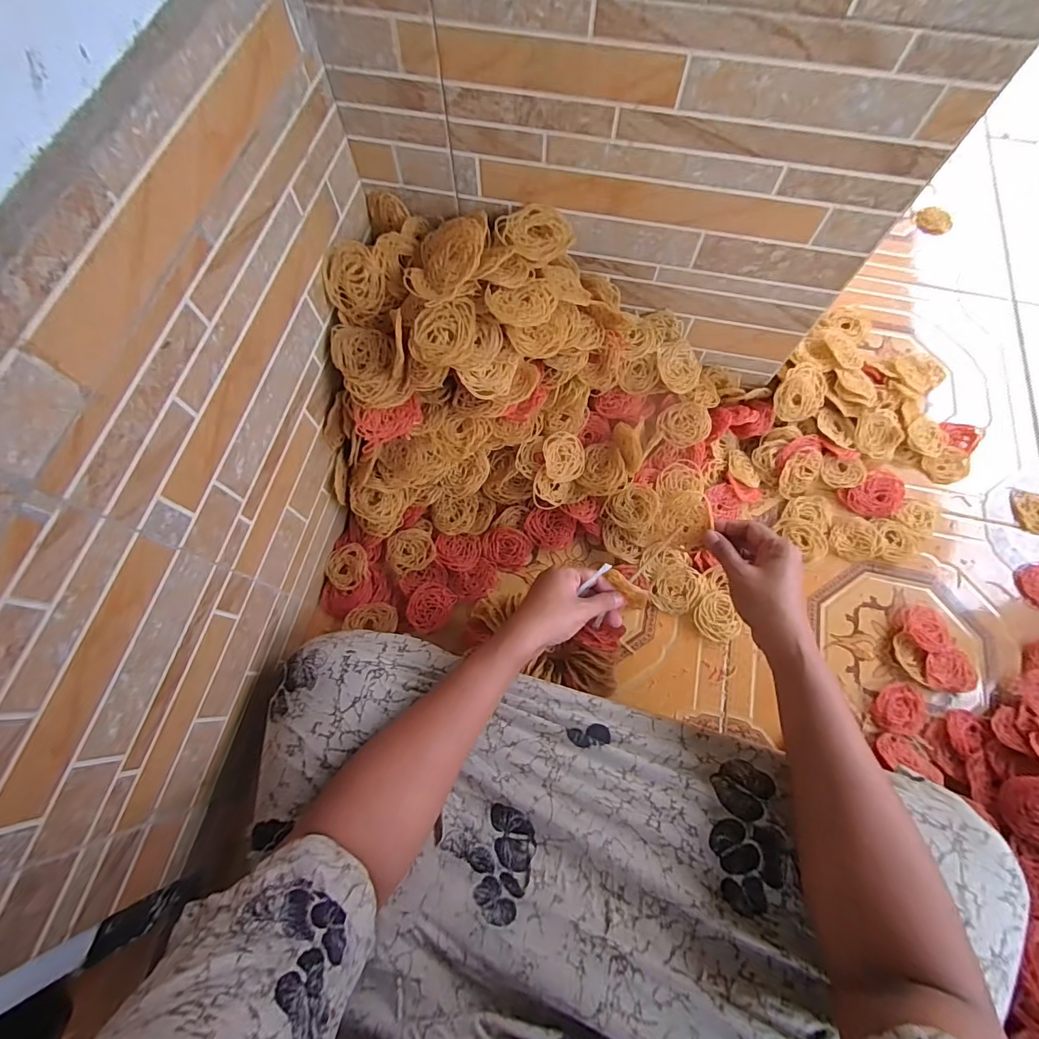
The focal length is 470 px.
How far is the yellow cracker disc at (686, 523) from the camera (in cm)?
48.6
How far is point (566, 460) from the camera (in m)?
0.561
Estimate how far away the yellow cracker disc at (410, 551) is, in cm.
57.5
